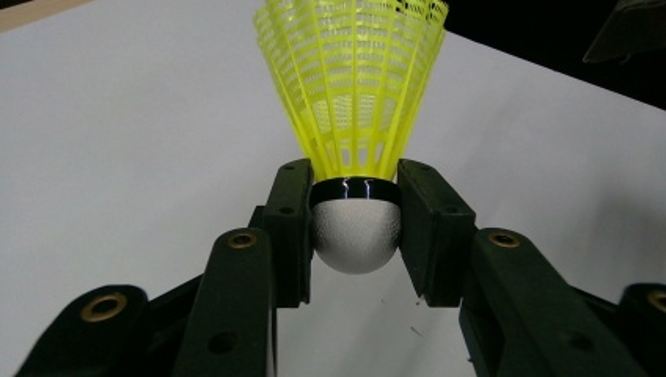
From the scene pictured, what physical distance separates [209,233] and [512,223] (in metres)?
0.172

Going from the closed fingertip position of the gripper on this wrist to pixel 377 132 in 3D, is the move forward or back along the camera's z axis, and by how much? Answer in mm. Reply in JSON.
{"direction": "back", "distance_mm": 27}

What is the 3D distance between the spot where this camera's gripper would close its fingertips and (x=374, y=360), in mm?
76

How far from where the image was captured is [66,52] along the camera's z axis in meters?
0.265

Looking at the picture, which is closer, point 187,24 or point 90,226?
point 90,226

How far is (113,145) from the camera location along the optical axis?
0.693 feet

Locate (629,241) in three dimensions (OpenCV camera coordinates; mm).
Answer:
(174, 31, 198)

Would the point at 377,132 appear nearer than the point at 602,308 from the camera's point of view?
No

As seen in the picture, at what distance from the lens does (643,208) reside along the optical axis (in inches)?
8.46

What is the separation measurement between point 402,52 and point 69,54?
295mm

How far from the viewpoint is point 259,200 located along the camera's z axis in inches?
7.68

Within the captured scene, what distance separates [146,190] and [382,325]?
147 mm

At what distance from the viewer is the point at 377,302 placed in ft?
0.538

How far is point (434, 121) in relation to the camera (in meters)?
0.251

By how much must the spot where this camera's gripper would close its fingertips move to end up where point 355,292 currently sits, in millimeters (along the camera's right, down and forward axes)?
(1, 43, 52)

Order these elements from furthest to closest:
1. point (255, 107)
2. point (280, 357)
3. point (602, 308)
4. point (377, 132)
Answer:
point (255, 107) → point (280, 357) → point (377, 132) → point (602, 308)

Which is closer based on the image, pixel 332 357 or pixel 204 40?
pixel 332 357

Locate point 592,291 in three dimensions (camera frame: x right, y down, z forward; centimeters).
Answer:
(13.6, 5.4, 17.7)

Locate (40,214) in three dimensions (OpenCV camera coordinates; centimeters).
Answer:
(-15.4, 1.4, 17.8)

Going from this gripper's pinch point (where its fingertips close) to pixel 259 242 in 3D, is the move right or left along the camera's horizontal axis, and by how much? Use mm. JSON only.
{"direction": "left", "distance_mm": 25}

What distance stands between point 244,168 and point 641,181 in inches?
10.43

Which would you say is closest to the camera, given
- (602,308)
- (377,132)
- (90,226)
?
(602,308)

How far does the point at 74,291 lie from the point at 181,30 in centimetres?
23.7

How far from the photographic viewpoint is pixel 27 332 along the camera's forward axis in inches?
5.65

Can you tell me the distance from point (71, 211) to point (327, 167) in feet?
0.549

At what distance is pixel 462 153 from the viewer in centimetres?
23.2

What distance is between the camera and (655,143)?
25.5cm
